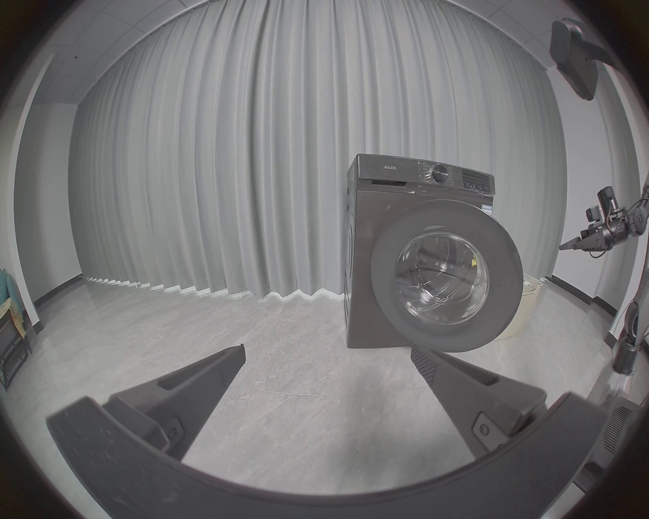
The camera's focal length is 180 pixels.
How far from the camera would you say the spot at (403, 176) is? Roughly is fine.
53 centimeters
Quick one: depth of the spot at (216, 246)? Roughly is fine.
119 centimeters
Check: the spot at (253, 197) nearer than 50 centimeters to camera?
no
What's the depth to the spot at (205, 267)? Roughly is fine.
120 centimeters
